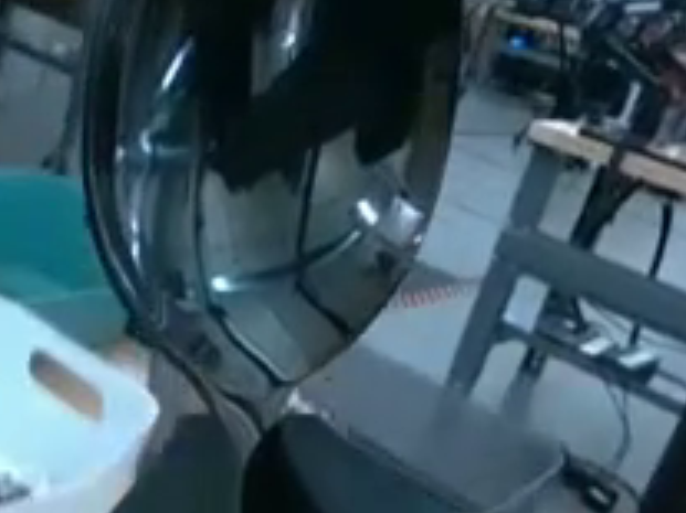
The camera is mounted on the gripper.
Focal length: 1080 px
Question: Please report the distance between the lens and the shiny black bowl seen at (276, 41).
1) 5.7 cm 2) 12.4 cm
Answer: 2) 12.4 cm

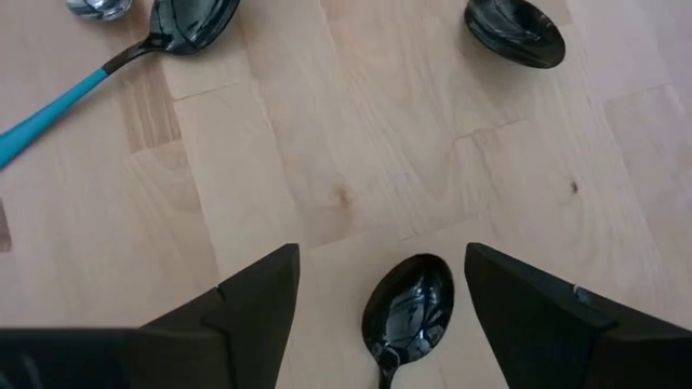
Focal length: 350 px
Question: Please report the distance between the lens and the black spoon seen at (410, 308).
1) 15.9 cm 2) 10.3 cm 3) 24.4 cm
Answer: 1) 15.9 cm

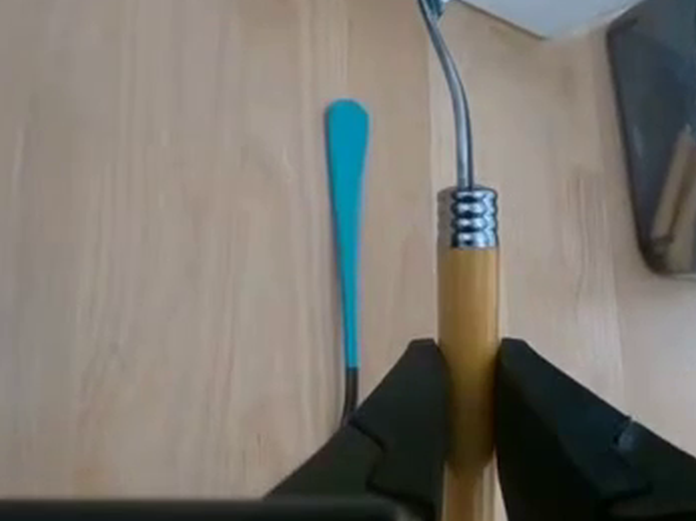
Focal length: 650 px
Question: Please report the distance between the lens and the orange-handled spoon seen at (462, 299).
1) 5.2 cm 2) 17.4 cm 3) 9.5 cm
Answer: 3) 9.5 cm

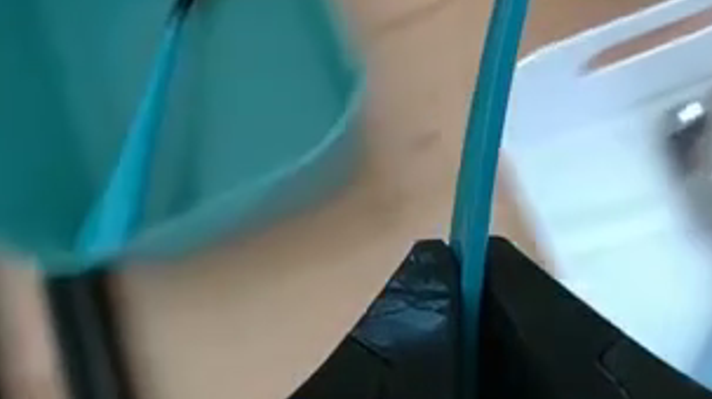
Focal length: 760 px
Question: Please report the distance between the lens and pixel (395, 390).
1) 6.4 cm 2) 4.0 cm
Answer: 1) 6.4 cm

